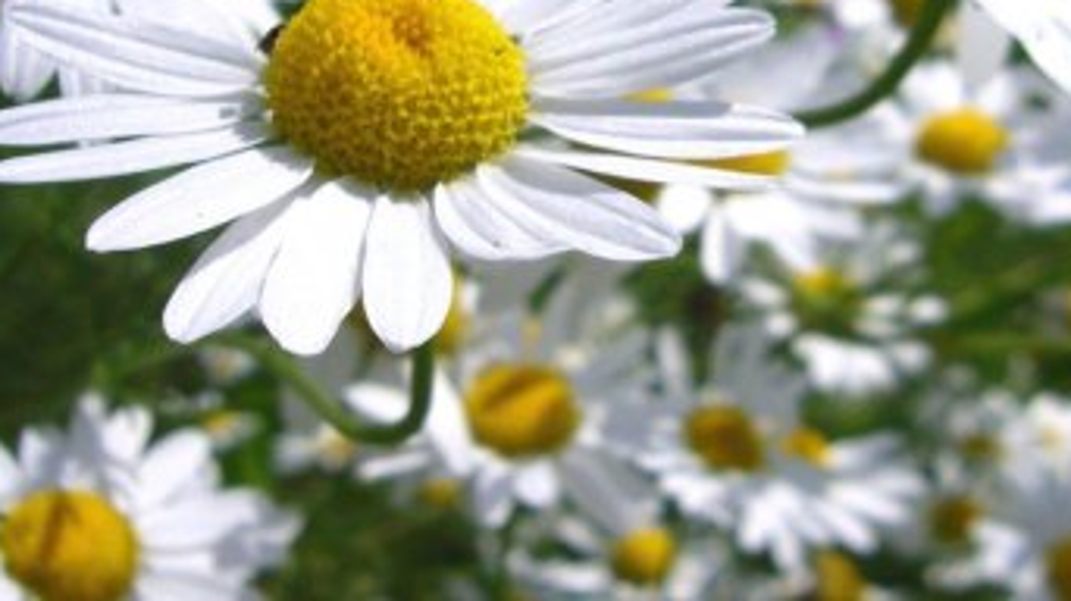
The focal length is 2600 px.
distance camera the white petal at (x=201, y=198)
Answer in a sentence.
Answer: It's roughly 11.8 centimetres from the lens.
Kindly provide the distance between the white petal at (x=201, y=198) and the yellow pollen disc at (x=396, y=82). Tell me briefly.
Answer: Approximately 1.1 centimetres.
